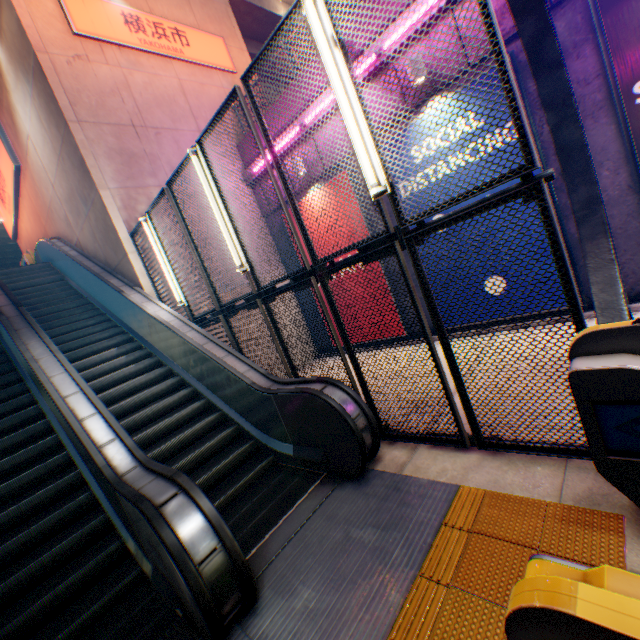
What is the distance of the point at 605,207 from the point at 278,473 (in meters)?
6.54

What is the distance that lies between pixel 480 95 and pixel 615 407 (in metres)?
5.74

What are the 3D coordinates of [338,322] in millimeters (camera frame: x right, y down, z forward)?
(240, 32, 4145)

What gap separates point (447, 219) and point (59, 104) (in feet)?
28.6

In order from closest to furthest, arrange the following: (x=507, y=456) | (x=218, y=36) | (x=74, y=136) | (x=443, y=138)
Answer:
1. (x=507, y=456)
2. (x=443, y=138)
3. (x=74, y=136)
4. (x=218, y=36)

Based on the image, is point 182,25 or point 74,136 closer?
point 74,136

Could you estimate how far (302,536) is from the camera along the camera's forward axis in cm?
326

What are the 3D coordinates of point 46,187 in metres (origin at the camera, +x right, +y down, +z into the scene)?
(-8.14, -3.94, 9.52)

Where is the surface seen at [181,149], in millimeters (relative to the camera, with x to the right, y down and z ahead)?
(-3736, -4600, 8633)

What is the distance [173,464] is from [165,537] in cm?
261

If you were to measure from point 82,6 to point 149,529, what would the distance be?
1108 cm

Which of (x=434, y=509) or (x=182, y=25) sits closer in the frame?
(x=434, y=509)

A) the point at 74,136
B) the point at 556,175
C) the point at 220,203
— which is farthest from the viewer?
the point at 74,136

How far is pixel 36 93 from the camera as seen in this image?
24.7ft

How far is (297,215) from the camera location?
3980mm

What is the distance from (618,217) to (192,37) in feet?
38.3

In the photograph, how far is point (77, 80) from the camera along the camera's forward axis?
7.20 meters

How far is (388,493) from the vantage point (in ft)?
11.1

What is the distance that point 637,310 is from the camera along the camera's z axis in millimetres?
5176

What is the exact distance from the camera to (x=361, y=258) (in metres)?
3.57

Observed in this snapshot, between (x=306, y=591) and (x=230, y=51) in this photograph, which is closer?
(x=306, y=591)

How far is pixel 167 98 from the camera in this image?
8633mm

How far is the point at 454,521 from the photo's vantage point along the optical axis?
274 centimetres
